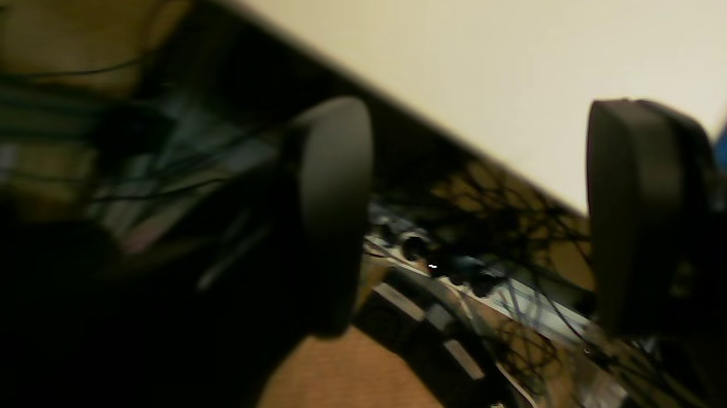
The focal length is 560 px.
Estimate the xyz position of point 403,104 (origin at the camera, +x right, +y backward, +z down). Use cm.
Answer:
(1.5, -20.5, -3.6)

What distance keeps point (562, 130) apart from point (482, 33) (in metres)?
0.047

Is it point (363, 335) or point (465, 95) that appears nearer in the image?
point (465, 95)

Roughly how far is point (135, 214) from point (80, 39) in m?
0.295

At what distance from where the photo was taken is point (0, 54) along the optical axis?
995 millimetres

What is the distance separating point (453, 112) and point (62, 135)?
24.21 inches

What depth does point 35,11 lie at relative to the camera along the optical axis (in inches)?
38.77

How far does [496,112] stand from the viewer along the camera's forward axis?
0.662 ft

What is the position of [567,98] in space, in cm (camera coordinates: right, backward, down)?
(7.7, -19.9, -4.0)

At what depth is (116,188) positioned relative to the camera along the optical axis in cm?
93.7

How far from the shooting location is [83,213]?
3.105 ft

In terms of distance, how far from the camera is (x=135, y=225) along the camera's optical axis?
0.941 meters

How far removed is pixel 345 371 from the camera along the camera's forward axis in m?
1.004

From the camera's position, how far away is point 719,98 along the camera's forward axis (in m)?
0.194

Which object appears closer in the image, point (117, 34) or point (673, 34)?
point (673, 34)

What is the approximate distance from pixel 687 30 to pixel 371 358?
87.6cm

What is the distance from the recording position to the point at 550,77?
199 mm

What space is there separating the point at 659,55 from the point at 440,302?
2.572 feet

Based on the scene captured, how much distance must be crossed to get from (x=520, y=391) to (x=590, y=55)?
2.826 feet

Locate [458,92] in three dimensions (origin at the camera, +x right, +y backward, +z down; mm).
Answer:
(35, -202, -41)
